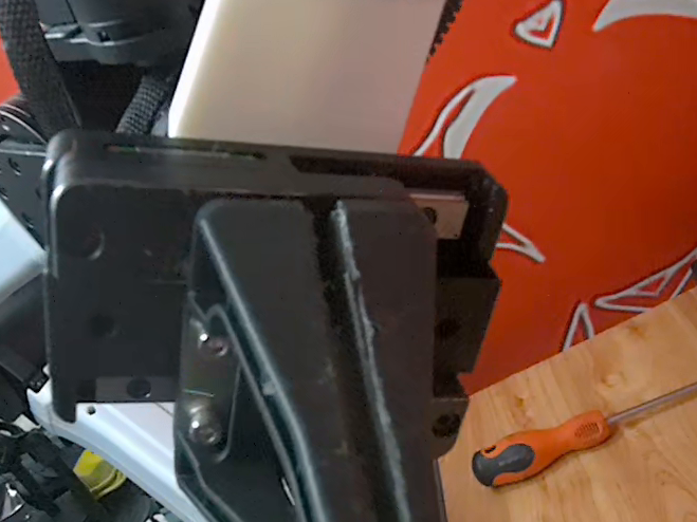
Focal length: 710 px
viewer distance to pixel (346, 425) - 4.3 inches
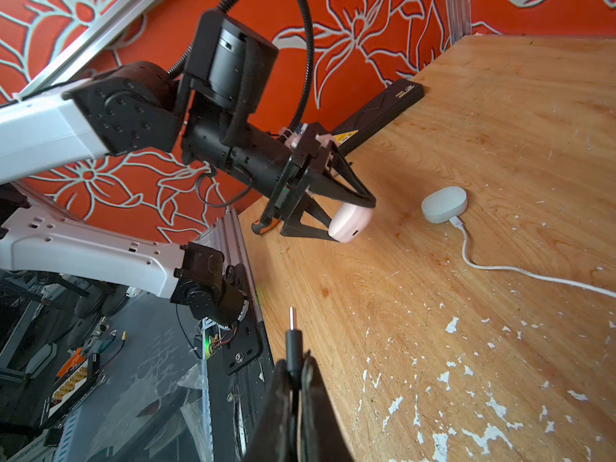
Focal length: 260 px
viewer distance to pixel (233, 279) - 20.4 inches
